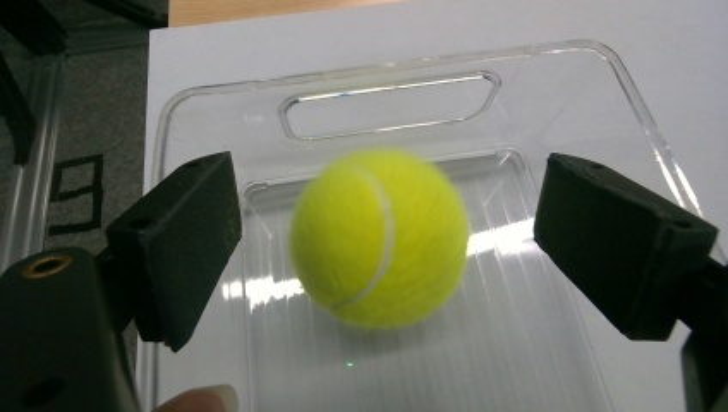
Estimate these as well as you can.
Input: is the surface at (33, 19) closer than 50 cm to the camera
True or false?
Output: false
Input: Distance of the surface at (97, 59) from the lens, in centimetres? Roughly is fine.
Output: Maybe 106 cm.
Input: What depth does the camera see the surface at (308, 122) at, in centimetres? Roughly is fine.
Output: Maybe 21 cm.
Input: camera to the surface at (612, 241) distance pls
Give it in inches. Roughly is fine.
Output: 3 in from the camera.
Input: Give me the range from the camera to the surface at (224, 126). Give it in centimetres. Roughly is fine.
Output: I'd estimate 15 cm.
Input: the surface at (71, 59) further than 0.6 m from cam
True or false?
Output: true
